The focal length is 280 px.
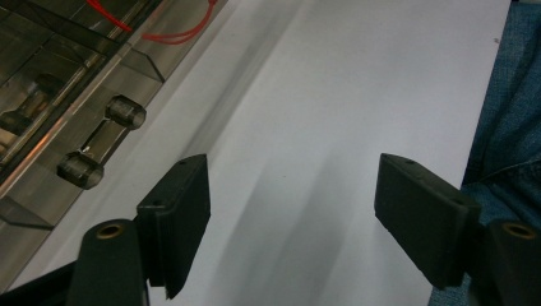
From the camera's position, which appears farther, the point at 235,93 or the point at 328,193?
the point at 235,93

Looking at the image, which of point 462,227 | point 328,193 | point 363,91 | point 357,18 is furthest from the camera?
point 357,18

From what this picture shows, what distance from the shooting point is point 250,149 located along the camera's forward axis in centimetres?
14.5

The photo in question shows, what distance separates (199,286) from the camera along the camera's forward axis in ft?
0.399

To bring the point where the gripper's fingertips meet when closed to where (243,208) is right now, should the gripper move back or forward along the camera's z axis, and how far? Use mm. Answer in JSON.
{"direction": "forward", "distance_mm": 20}

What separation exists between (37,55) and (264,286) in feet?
0.525

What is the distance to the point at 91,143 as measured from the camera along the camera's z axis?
3.85 inches

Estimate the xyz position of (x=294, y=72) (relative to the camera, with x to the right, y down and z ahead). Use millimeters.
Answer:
(14, -48, 162)

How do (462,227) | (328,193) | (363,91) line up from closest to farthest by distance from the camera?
(462,227) → (328,193) → (363,91)

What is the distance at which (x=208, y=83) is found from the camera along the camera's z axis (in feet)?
0.537

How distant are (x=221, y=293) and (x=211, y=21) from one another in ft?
0.533

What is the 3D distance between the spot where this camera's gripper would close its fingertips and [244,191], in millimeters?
34

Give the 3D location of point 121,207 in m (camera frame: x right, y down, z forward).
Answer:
(-0.075, 0.027, 0.138)

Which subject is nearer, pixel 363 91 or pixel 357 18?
pixel 363 91

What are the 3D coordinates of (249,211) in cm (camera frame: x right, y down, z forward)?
(-1.0, 2.8, 13.3)

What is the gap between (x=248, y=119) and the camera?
15.2cm

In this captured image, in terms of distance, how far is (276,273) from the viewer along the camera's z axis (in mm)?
121

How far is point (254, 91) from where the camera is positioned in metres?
0.159

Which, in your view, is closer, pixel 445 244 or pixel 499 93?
pixel 445 244

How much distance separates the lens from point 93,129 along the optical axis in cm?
9.9

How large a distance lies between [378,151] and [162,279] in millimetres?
113

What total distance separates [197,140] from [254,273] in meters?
0.073

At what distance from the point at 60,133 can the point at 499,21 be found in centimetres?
23.1

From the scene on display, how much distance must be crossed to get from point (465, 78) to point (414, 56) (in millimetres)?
29

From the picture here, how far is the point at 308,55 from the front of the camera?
0.166 meters

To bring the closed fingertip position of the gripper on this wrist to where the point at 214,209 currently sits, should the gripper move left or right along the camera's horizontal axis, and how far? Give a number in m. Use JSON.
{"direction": "left", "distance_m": 0.037}

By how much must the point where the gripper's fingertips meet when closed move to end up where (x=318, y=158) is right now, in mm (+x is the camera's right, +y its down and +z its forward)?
(15, -5, 27)
